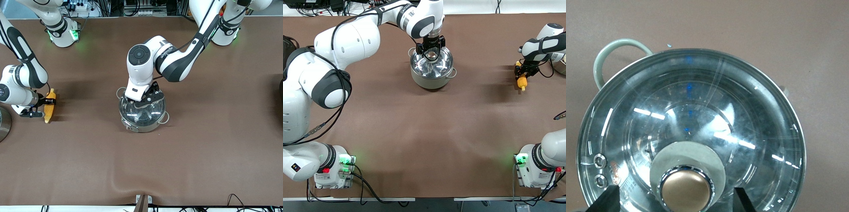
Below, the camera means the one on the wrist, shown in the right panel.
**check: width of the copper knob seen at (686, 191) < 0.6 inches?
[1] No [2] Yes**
[1] No

